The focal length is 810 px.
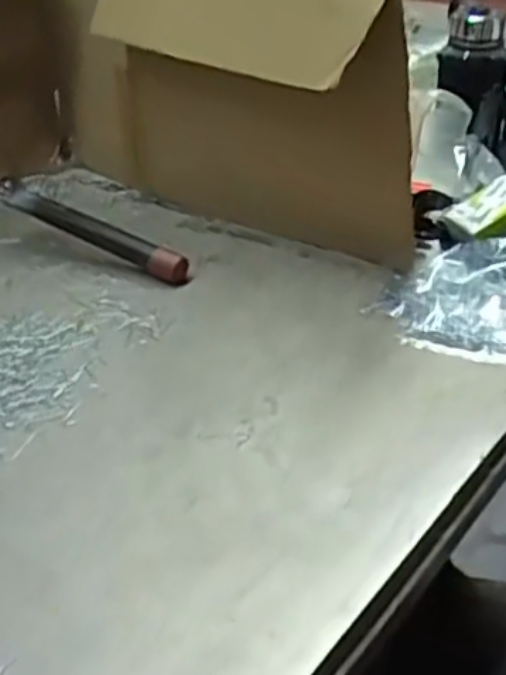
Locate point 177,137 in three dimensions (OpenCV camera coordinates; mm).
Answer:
(-77, -203, 808)

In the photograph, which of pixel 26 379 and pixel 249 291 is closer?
pixel 26 379

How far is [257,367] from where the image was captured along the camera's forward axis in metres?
0.624

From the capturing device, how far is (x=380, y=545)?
0.470 m

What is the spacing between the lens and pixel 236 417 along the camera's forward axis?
1.893 feet

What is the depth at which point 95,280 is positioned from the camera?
2.524 ft

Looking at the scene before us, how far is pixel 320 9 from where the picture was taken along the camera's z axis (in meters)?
0.635

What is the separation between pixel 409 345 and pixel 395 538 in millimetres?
201

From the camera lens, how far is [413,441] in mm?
538

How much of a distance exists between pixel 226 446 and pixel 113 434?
8.3cm

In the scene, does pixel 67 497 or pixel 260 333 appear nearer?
pixel 67 497

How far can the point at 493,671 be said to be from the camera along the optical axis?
55.6cm

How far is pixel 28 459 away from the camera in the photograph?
557mm

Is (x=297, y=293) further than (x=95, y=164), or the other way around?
(x=95, y=164)

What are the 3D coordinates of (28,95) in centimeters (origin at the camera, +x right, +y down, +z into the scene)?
(-27.7, -30.0, 98.8)

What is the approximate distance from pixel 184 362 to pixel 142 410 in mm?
65

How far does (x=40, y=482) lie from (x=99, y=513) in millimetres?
53

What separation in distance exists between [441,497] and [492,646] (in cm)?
13.7

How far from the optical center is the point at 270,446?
54.9 centimetres

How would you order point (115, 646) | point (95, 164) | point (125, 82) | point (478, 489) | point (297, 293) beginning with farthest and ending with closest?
point (95, 164), point (125, 82), point (297, 293), point (478, 489), point (115, 646)

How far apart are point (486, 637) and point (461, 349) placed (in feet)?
0.672

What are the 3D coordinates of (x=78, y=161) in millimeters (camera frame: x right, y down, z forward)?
(-224, -226, 1031)

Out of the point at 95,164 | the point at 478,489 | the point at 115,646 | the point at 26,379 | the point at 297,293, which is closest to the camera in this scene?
the point at 115,646
